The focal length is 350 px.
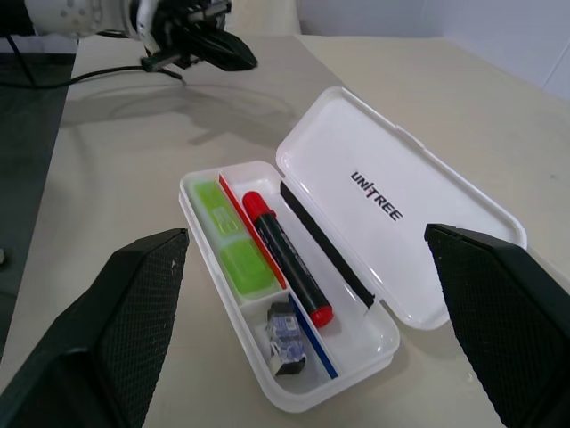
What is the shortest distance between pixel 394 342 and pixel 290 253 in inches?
3.53

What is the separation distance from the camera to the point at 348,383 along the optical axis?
0.646 ft

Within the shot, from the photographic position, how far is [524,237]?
18.3cm

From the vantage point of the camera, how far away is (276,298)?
231 mm

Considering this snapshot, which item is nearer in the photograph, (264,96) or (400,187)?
(400,187)

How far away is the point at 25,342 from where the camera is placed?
20.4 centimetres

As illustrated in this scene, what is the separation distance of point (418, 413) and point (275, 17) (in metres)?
1.087

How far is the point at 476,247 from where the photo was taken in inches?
3.04

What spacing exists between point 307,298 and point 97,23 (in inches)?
12.19

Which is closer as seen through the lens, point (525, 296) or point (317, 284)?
point (525, 296)

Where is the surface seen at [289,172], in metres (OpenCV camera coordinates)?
(0.008, -0.036, 0.312)

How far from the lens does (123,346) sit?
61 mm

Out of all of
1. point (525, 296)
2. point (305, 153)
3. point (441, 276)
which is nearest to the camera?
point (525, 296)

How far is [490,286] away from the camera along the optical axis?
7.2 centimetres

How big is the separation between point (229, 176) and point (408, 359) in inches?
8.13

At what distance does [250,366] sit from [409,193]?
0.492ft

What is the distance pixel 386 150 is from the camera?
25.4 centimetres

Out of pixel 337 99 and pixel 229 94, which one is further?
pixel 229 94

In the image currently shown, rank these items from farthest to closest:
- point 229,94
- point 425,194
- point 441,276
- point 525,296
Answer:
point 229,94 → point 425,194 → point 441,276 → point 525,296

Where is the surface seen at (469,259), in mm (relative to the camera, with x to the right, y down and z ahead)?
(44, 10, 80)

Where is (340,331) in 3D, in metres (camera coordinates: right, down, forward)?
(0.039, 0.075, 0.224)

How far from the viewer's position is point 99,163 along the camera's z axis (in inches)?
13.34

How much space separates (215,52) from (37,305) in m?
0.245
